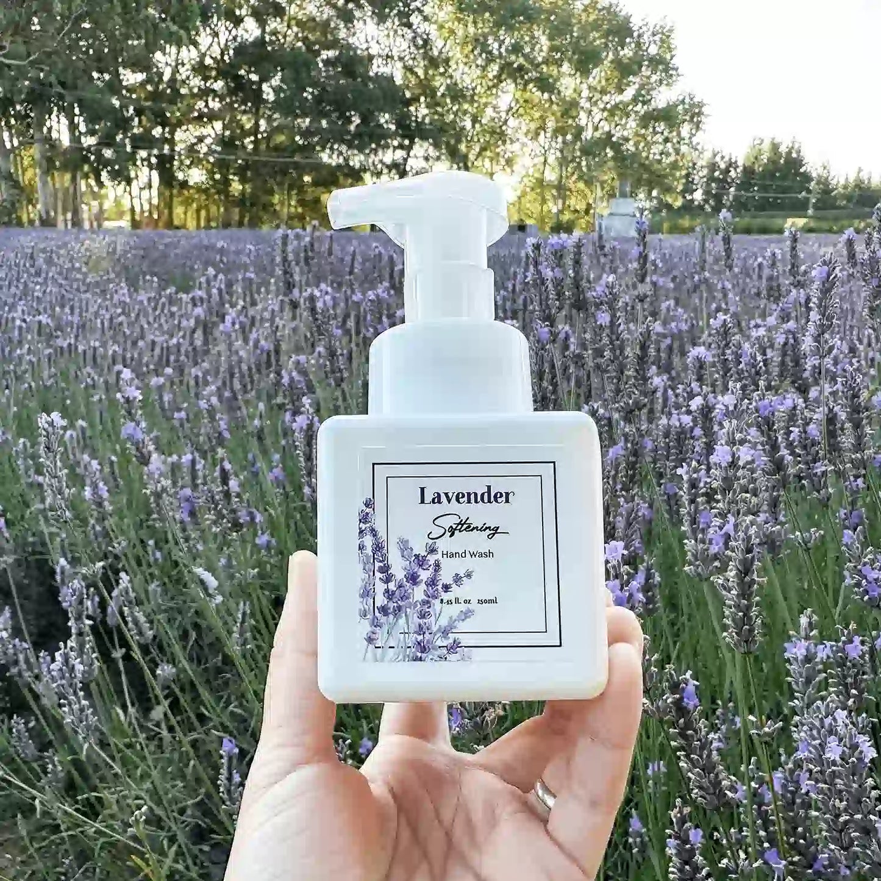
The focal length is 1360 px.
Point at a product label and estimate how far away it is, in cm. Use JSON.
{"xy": [458, 558], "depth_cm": 33.8}
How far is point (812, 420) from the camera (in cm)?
50.1
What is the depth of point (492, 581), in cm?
33.8
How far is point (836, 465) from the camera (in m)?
0.50
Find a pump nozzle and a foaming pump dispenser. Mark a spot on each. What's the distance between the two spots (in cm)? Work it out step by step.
Pump nozzle: pixel (435, 238), depth: about 36.2 cm
Foaming pump dispenser: pixel (455, 488), depth: about 34.0 cm
Gap across the image: about 6.6 cm
Depth gap = 36.2 - 34.0 = 2.2 cm
Total distance = sqrt(gap across the image^2 + depth gap^2) = sqrt(6.6^2 + 2.2^2) = 7.0 cm
